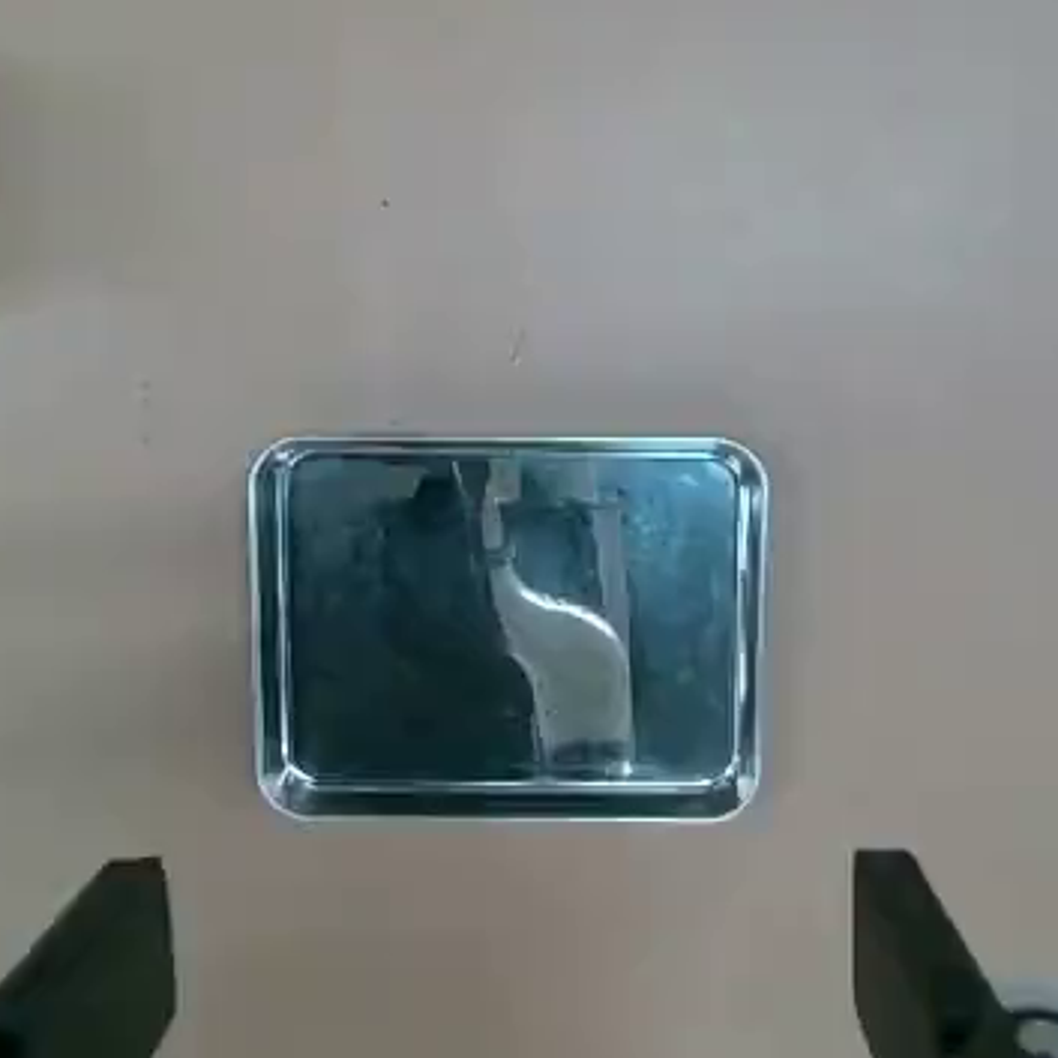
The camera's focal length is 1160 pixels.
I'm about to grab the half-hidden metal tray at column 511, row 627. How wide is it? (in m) 0.266 m
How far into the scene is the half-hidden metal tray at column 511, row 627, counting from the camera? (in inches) 24.2 in
